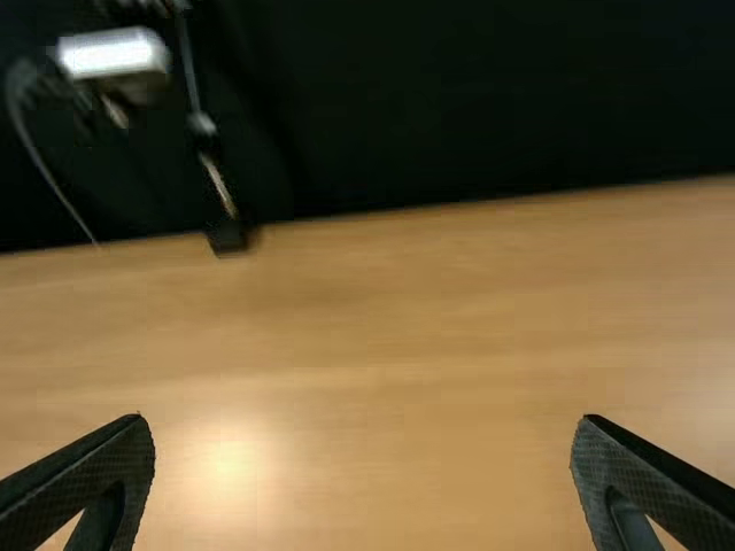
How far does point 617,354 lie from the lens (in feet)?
1.37

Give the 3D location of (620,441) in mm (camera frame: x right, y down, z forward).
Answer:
(46, 29, 77)

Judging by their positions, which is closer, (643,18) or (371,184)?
(643,18)

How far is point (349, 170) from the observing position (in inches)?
23.92

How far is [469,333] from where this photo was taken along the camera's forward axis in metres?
0.46

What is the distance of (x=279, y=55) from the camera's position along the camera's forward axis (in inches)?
19.93

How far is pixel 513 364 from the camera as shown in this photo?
16.83 inches

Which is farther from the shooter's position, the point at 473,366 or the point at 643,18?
the point at 643,18

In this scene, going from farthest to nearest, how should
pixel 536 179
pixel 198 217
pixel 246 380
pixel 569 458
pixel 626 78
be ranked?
pixel 198 217 > pixel 536 179 > pixel 626 78 > pixel 246 380 > pixel 569 458

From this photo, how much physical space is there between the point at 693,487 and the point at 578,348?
0.40 meters

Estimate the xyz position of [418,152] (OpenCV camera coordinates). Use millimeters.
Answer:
(77, -165, 585)

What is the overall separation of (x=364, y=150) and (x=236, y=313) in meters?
0.27

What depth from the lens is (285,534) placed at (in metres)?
0.36

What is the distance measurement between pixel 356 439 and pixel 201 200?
1.387 feet

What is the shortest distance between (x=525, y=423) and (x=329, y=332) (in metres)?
0.21

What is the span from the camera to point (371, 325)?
483 mm

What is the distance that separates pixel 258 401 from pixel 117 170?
39.9 centimetres

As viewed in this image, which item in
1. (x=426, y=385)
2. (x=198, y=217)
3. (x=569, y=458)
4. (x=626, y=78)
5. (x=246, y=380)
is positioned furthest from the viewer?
(x=198, y=217)

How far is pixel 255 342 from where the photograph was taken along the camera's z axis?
490mm

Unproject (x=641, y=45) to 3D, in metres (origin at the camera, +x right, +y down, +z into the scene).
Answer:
(0.308, -0.255, 0.483)

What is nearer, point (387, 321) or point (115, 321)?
point (387, 321)

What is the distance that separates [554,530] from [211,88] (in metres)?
0.57

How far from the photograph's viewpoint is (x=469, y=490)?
358mm
